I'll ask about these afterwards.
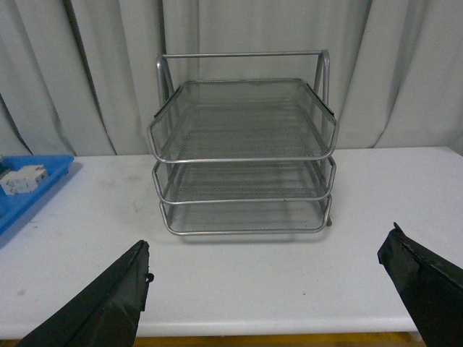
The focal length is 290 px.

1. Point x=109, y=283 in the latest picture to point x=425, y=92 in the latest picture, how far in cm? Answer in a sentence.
That's roughly 75.3 centimeters.
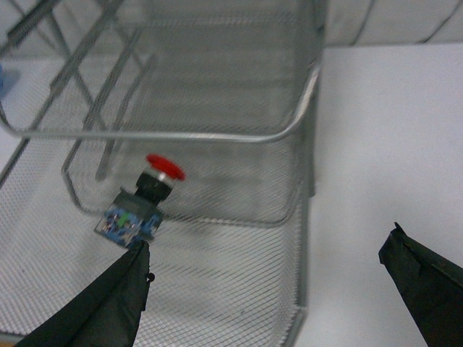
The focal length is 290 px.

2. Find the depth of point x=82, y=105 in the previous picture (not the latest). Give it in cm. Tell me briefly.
Around 65.2 centimeters.
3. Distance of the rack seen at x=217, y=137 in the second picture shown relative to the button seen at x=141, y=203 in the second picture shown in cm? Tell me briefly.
approx 8.4 centimeters
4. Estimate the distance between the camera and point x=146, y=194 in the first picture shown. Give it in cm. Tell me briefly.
Looks like 58.9 centimeters.
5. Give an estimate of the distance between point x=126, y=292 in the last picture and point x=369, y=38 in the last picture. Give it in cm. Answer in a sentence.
That's roughly 53.1 centimeters.
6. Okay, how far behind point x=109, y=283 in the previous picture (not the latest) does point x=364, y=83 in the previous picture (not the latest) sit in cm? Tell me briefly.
Around 55.8 centimeters, I think.
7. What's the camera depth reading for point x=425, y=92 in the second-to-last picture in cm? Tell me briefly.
About 63.1 centimeters from the camera.
